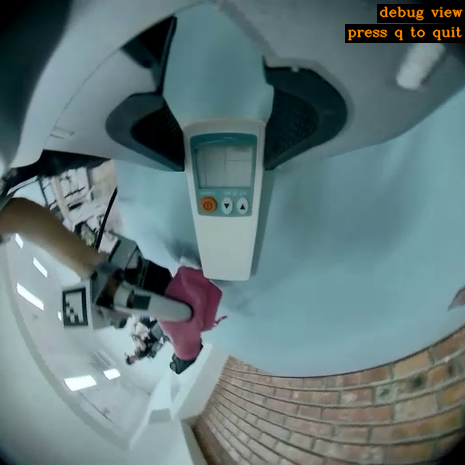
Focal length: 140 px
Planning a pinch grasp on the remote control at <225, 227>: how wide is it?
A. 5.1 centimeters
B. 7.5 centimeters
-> A.
